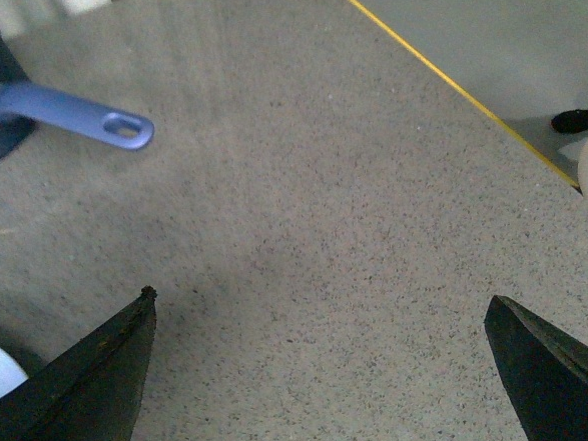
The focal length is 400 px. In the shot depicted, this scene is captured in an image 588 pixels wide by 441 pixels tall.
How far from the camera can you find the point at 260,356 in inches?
11.85

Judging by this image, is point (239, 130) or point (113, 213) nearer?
point (113, 213)

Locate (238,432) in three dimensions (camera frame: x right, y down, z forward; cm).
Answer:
(-3.9, 14.8, 27.7)

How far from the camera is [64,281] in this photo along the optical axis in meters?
0.323

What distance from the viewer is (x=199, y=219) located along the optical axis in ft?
1.161

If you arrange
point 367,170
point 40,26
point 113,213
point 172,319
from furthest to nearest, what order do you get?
point 40,26 > point 367,170 > point 113,213 > point 172,319

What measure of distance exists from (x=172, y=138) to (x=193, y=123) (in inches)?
1.08

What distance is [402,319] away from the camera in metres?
0.318

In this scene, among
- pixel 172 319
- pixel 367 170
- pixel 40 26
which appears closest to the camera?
pixel 172 319

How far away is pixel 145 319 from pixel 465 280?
30.2 centimetres

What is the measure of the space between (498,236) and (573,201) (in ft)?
0.292

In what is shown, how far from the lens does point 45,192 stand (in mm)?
363

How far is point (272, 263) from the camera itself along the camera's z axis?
336 mm

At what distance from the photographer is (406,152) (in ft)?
1.298

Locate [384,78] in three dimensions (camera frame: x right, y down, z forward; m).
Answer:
(0.101, -0.159, 0.446)

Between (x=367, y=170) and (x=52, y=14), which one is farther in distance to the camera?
(x=52, y=14)

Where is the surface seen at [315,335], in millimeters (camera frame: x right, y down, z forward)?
(16, 89, 309)

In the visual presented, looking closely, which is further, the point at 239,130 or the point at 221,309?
the point at 239,130

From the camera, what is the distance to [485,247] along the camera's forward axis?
349mm

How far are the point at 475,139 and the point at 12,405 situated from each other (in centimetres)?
42.8

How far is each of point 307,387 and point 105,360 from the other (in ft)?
0.792

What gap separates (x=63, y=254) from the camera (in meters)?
0.335

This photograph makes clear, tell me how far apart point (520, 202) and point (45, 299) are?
0.422 metres
